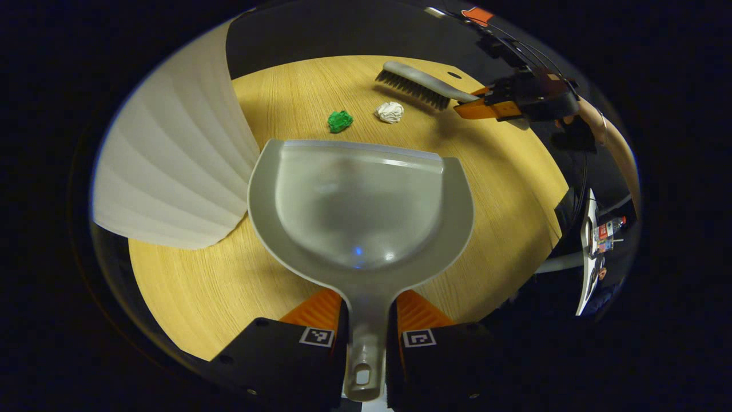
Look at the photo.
Check whether the distance from the camera to the spot at (299, 179) exceeds 10 centimeters.
yes

Depth to the spot at (367, 206), please. In cm, please.
That's 16.3 centimeters.

What distance is the spot at (309, 181) from the camera at? In cm, please.
Depth: 16.2 centimeters.

